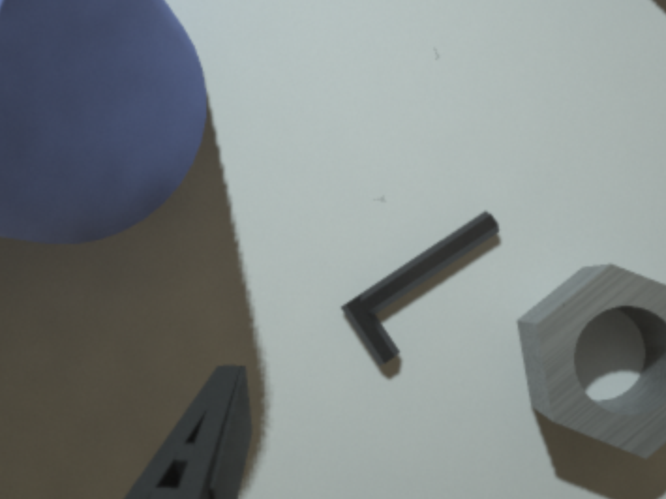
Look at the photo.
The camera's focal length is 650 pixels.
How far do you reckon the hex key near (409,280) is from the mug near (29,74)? About 100mm
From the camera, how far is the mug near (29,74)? About 95mm
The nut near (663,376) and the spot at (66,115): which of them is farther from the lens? The nut near (663,376)
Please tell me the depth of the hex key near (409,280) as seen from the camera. About 165mm
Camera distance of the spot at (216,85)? About 177mm
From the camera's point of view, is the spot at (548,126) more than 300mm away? Nope
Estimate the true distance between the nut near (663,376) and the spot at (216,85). About 135mm
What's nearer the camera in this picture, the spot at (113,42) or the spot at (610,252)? The spot at (113,42)
